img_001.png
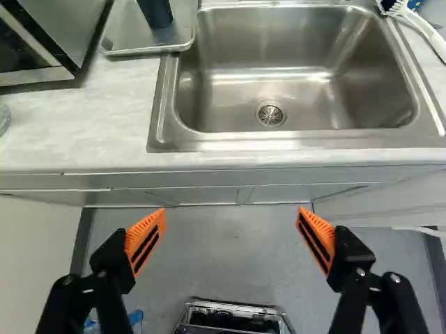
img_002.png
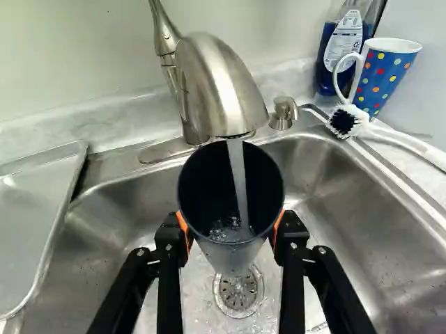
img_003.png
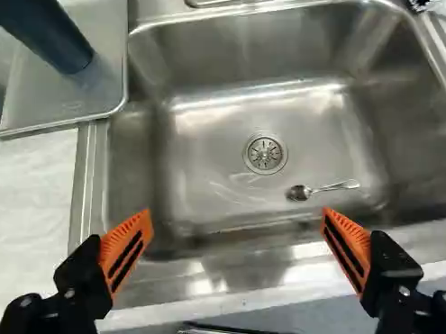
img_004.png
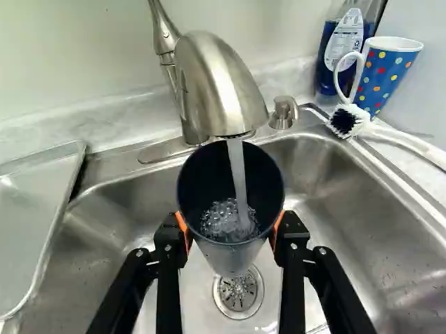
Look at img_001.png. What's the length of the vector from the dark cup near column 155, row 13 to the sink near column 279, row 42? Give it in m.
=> ~0.381 meters.
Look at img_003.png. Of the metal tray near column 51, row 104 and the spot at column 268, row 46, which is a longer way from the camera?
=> The spot at column 268, row 46.
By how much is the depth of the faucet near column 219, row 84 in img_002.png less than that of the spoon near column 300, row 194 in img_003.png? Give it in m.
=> 0.387 meters.
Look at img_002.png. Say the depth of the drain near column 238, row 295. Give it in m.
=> ~0.363 meters.
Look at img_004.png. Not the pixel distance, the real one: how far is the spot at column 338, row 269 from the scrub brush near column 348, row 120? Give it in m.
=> ~0.307 meters.
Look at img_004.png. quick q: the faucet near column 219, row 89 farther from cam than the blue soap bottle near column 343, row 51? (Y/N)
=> N.
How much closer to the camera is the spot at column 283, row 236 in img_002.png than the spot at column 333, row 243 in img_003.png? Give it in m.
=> 0.030 meters.
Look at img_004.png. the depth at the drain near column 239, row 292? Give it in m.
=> ~0.354 meters.
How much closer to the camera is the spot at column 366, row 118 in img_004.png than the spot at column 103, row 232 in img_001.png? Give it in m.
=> 0.794 meters.
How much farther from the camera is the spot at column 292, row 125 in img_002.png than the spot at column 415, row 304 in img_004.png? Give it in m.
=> 0.168 meters.
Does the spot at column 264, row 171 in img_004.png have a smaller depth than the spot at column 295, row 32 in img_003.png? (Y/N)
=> Y.
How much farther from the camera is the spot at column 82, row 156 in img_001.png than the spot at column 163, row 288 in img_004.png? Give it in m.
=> 0.248 meters.
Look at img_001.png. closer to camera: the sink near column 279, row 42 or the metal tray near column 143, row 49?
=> The metal tray.
